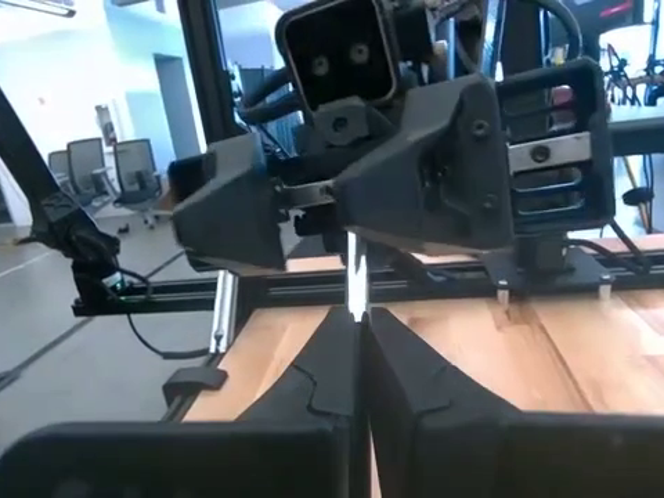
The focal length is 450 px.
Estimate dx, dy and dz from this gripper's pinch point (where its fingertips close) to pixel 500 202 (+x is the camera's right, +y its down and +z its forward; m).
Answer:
(0.050, -0.035, 0.043)

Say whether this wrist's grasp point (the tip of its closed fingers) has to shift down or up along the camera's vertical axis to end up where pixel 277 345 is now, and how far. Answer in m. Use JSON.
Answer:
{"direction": "down", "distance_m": 0.087}

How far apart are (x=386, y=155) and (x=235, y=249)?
6.2cm

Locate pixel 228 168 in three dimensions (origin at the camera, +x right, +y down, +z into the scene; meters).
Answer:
(-0.040, -0.031, 0.172)

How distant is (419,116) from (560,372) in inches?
13.02

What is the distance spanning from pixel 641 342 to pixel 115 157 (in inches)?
185.52

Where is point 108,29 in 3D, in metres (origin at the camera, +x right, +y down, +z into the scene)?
(-2.254, -2.210, 4.419)

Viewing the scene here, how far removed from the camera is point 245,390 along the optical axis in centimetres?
42.1

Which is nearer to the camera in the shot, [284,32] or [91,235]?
[284,32]

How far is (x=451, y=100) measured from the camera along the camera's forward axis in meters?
0.148

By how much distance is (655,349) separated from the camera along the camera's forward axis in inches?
15.98

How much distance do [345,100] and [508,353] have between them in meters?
0.324

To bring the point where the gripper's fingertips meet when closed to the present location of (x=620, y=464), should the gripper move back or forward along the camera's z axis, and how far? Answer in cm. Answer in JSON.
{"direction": "back", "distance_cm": 7.3}

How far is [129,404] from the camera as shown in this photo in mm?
1815

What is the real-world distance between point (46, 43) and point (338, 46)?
5315 millimetres

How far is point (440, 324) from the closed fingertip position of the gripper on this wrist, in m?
0.405

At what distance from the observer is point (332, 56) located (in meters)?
0.193

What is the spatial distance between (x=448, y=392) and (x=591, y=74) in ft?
0.461

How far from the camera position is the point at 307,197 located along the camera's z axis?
0.191 metres

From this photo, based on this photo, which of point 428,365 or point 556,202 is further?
point 556,202

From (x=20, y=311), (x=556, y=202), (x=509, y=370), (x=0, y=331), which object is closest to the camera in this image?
(x=556, y=202)

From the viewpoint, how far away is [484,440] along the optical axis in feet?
0.153

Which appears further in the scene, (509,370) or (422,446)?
(509,370)

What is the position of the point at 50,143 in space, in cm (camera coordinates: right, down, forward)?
(-292.5, -109.9, 452.2)

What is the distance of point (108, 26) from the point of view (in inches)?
173.87

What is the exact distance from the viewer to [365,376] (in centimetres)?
8.9

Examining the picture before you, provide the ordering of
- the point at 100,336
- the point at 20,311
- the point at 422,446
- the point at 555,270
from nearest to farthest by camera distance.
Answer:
the point at 422,446
the point at 555,270
the point at 100,336
the point at 20,311
